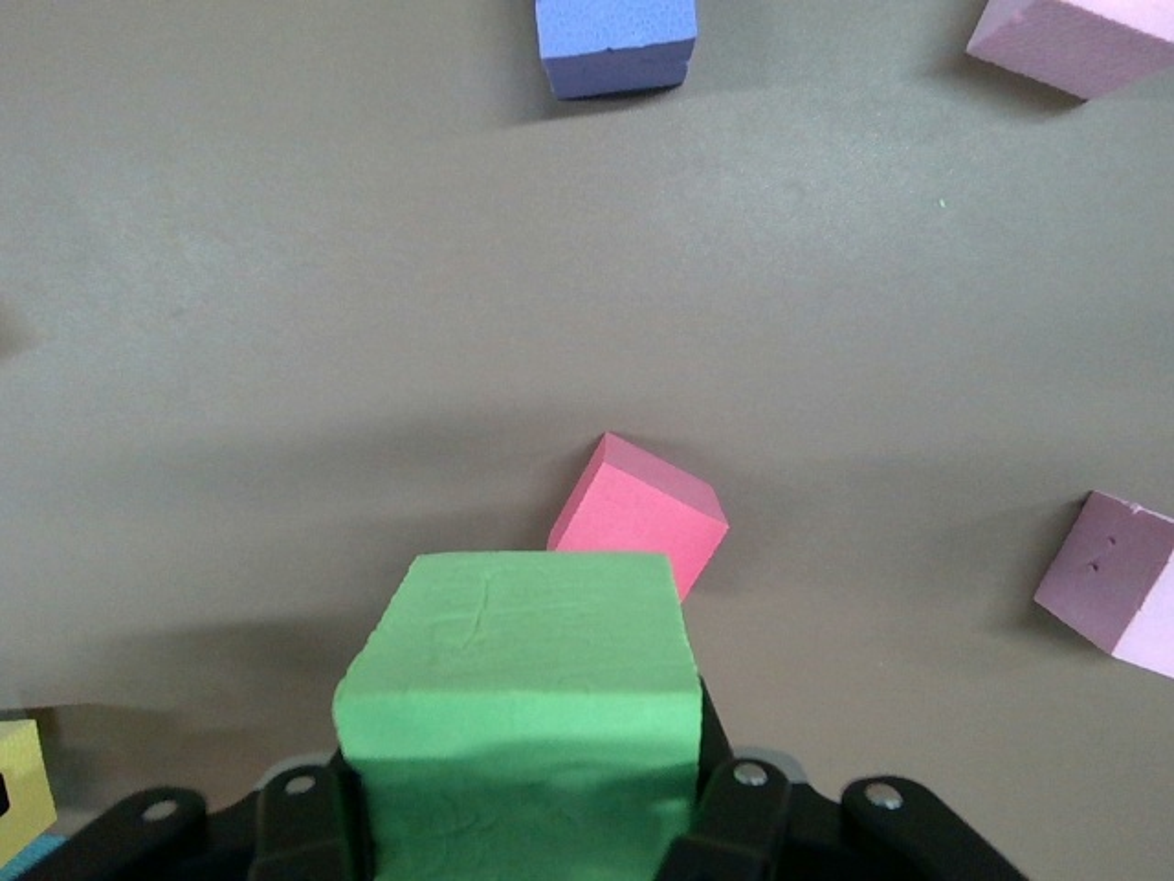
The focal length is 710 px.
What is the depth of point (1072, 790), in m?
0.373
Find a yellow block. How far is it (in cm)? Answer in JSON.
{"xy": [30, 815], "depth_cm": 35.1}
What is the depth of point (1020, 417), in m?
0.335
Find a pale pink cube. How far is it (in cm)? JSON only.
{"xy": [633, 503], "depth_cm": 29.2}
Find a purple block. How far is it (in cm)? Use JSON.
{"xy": [1107, 586], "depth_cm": 31.0}
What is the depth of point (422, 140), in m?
0.323
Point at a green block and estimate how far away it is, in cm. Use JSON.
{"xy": [520, 698], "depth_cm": 11.2}
